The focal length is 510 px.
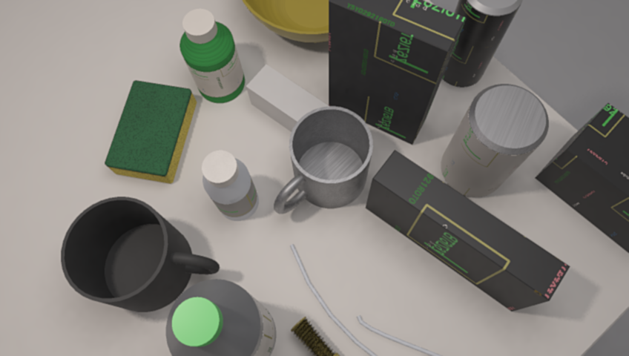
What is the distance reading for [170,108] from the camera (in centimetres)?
54.0

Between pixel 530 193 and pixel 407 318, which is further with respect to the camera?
pixel 530 193

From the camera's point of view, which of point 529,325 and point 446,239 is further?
point 529,325

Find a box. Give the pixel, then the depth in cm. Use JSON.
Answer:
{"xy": [463, 235], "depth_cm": 42.4}

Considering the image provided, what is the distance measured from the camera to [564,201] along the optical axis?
52.4 centimetres

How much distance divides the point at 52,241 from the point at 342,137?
31.6 centimetres

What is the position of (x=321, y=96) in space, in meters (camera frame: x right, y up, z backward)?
(0.008, 0.092, -0.574)

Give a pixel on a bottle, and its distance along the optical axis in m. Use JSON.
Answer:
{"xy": [229, 185], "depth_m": 0.449}

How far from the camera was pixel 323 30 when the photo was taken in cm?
59.7

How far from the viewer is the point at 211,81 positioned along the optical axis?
0.53 metres

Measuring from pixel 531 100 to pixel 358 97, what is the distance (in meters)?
0.16

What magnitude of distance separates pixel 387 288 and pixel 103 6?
1.552 ft

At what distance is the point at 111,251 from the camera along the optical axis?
1.689ft

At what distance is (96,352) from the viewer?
19.14 inches

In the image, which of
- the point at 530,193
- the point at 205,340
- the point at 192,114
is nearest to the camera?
the point at 205,340

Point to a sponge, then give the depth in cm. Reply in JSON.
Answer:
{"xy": [151, 132], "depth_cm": 53.1}

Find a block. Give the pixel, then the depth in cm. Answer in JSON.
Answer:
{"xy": [280, 97], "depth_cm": 53.0}

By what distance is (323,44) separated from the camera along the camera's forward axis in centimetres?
59.7

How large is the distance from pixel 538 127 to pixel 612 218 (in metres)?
0.14

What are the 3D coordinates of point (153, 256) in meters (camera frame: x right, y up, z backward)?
(-0.161, -0.079, -0.512)

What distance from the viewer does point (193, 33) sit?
476 mm
